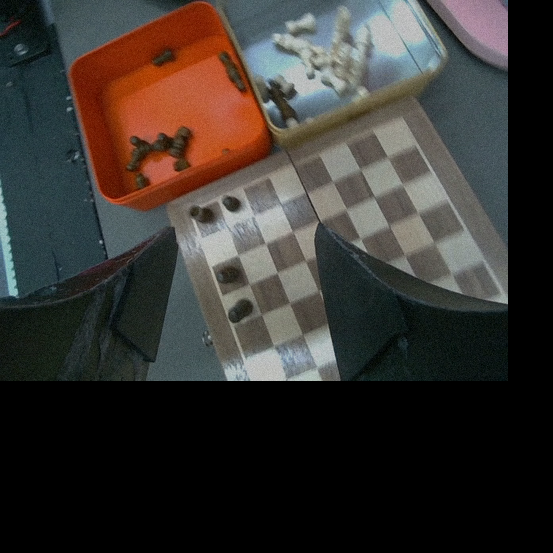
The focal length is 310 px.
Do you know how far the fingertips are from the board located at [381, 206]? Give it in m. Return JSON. {"answer_m": 0.200}
